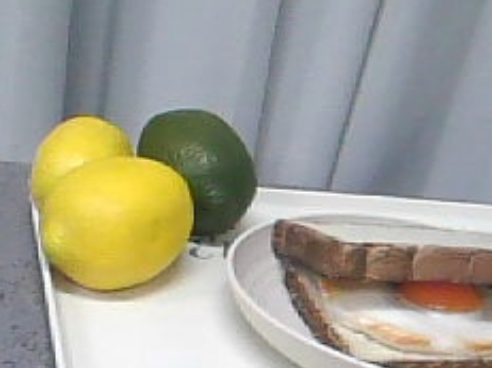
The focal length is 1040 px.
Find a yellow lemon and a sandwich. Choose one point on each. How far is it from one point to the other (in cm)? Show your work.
Yellow lemon: pixel (118, 220), depth ≈ 49.3 cm
Sandwich: pixel (424, 300), depth ≈ 50.5 cm
Offset in the image plane ≈ 15.1 cm
Depth offset = 50.5 − 49.3 = 1.2 cm
Total distance = √(offset in the image plane² + depth offset²) = √(15.1² + 1.2²) = 15.1 cm
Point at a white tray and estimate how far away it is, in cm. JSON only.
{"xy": [160, 360], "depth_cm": 47.2}
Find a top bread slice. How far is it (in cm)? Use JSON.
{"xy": [339, 247], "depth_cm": 48.1}
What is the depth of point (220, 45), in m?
0.672
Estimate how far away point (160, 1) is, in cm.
66.3
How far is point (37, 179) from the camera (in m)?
0.557
